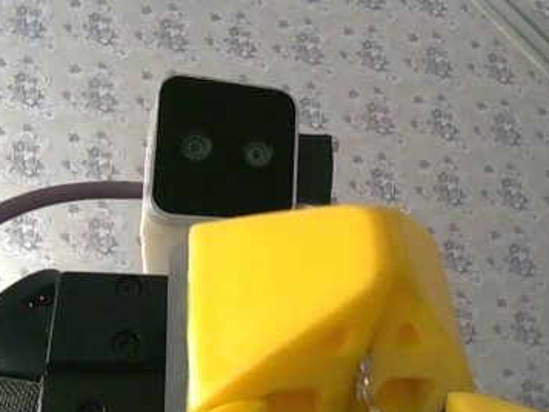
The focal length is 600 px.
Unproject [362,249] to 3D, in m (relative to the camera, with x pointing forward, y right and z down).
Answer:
(0.088, 0.013, 0.006)

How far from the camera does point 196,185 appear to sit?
17.8 centimetres

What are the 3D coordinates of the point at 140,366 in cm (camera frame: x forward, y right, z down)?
(15.1, -3.2, 3.9)

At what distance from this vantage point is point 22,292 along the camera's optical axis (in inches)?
8.92

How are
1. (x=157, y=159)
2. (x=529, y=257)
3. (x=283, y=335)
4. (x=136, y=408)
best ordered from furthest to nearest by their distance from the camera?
(x=529, y=257) → (x=157, y=159) → (x=136, y=408) → (x=283, y=335)

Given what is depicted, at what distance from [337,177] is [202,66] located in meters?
0.22

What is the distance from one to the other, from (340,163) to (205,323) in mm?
676

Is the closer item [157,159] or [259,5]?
[157,159]

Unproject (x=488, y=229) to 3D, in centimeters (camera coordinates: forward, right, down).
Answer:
(75.3, 27.7, 3.1)

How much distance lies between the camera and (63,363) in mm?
146

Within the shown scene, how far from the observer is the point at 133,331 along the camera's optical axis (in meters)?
0.15

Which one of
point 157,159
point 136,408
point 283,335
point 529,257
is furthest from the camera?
point 529,257

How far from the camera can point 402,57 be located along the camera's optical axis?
78.7 cm

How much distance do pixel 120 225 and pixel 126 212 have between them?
1.6 cm

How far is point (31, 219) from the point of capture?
2.450 feet

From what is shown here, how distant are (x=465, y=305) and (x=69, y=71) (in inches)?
22.57

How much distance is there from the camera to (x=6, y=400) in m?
0.21

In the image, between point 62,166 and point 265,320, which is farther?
point 62,166

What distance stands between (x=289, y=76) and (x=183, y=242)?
683 mm

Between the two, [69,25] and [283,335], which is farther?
[69,25]

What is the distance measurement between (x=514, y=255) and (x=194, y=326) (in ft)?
2.38

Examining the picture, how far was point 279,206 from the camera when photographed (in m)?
0.18

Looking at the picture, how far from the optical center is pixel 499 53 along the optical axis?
790 millimetres
